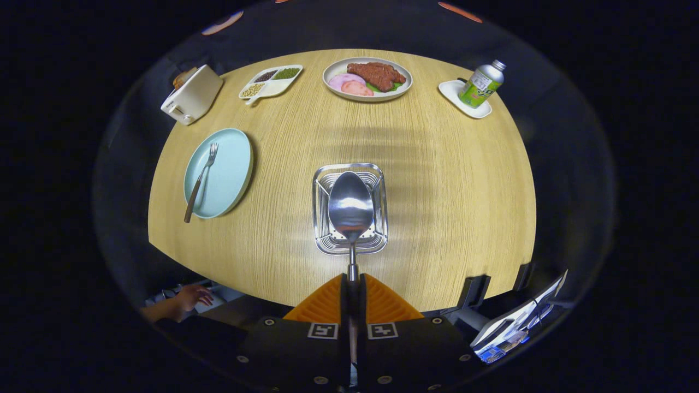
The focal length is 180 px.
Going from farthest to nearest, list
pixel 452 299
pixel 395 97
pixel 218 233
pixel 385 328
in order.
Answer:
pixel 395 97, pixel 218 233, pixel 452 299, pixel 385 328

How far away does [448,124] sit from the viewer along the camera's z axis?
0.291 metres

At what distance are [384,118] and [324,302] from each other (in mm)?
334

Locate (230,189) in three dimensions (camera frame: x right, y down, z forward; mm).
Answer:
(-232, -31, 277)

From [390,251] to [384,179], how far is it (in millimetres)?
129

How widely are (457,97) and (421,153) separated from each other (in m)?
0.227

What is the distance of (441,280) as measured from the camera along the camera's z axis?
25.0 cm

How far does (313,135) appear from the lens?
29.6 centimetres

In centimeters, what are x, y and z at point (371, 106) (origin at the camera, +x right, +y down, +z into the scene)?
(3.4, -22.0, 30.3)

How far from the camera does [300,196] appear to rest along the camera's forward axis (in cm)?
27.9

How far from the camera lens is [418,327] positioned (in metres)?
0.060

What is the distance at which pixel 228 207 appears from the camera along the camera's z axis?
254mm

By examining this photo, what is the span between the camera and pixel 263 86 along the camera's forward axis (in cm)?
31.1

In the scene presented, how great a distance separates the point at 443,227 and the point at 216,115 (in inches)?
24.29

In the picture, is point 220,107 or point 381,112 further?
point 220,107

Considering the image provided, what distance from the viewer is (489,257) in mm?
249

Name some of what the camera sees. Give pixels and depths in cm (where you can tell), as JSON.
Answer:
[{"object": "square wire cutlery holder", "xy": [323, 218]}, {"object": "round pale-blue plate", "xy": [232, 164], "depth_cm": 28.4}, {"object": "dark-handled fork", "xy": [198, 183]}, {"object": "shiny steel spoon", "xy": [350, 207], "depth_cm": 15.1}]

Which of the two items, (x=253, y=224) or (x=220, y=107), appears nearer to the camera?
(x=253, y=224)
